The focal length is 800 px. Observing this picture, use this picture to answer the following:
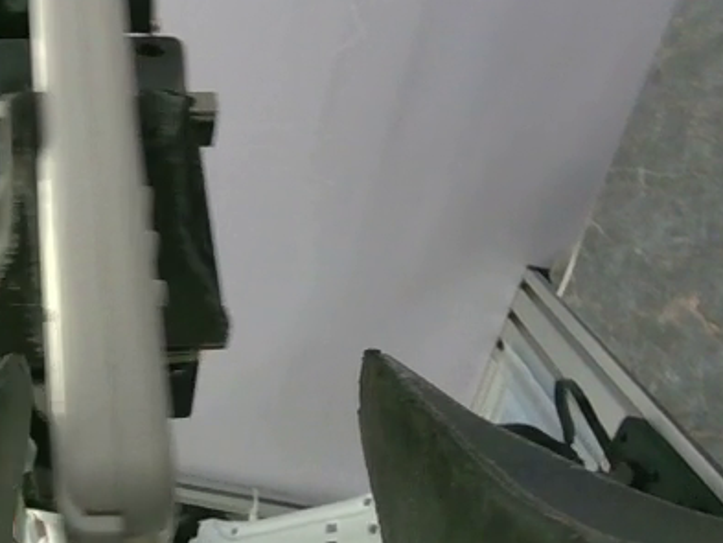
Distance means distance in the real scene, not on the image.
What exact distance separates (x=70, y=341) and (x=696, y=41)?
55.6cm

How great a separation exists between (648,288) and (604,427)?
0.322ft

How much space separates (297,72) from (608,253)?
0.269 m

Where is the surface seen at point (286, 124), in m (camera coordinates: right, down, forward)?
(-0.063, -0.120, 0.654)

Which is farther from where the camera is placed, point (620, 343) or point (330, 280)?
point (330, 280)

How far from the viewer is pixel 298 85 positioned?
0.643m

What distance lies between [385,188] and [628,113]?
200mm

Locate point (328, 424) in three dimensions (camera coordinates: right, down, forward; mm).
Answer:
(-34, 147, 775)

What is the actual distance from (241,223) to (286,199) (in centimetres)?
4.3

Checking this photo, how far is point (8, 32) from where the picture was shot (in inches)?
9.59

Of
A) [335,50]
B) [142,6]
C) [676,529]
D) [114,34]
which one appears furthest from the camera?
[335,50]

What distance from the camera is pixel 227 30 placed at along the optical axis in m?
0.616

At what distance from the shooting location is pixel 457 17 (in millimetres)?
643

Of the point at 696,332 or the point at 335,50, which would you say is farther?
the point at 335,50

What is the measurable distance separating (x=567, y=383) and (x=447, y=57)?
265 millimetres

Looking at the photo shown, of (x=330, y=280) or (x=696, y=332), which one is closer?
(x=696, y=332)

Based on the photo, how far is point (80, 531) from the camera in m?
0.103

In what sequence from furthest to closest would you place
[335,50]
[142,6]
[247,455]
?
[247,455]
[335,50]
[142,6]

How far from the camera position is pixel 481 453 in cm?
9.8

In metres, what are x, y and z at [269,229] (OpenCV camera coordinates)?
(-0.081, -0.036, 0.687)

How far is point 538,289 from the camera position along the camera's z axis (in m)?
0.710

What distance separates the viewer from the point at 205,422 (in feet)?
2.465

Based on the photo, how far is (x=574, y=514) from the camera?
0.081m
